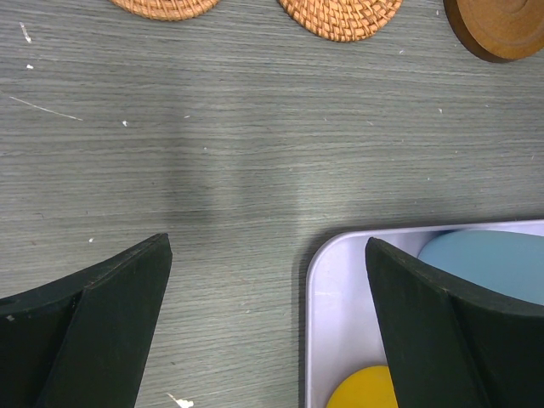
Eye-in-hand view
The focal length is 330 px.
Q: how far from the wooden coaster at (x=499, y=30) are the gripper tips right now
Measure in cm. Leave out the unit.
A: 24.8
Q: The woven coaster at (x=337, y=20), relative to the gripper: left side or right side?
A: right
Q: find the forward offset of the woven coaster at (x=337, y=20) from the fingertips along the approach axis
Measure in cm. Leave out the unit.
A: 15.1
